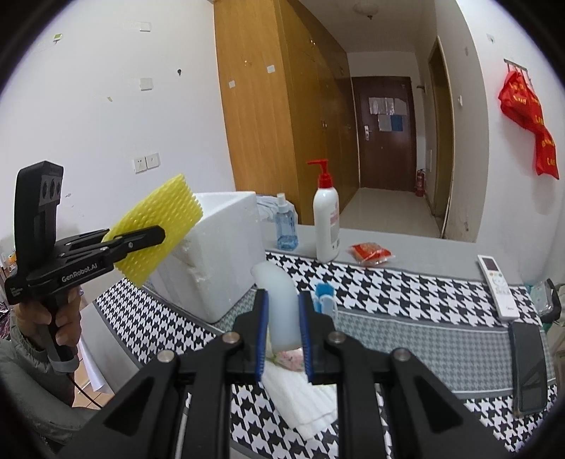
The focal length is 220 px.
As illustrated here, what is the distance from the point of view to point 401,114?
2.732 m

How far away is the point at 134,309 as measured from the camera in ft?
1.150

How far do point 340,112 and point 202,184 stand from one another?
1998 mm

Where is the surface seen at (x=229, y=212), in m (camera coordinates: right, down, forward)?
(-0.079, -0.041, 0.311)

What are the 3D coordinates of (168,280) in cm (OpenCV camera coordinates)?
(-18.3, 6.4, 31.1)

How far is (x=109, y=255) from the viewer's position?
130mm

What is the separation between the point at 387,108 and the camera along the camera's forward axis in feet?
9.174

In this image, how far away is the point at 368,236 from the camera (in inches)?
19.79

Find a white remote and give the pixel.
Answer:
(498, 286)

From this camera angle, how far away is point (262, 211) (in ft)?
4.760

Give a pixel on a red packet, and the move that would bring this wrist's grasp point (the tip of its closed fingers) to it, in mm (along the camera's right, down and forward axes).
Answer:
(369, 252), offset (168, -12, 269)

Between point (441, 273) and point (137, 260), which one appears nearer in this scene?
point (137, 260)

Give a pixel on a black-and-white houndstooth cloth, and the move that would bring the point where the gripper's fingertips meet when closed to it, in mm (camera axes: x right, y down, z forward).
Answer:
(405, 282), offset (218, 39, 206)

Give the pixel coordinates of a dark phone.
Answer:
(528,367)

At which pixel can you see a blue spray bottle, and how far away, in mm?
[285, 226], 477 mm

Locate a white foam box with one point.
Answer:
(219, 254)

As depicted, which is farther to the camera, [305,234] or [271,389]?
[305,234]

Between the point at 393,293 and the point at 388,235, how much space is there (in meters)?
0.216

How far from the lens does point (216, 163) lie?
1.558 meters

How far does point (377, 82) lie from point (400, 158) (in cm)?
139.3

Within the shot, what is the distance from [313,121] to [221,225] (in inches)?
65.99

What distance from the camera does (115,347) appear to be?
0.837ft
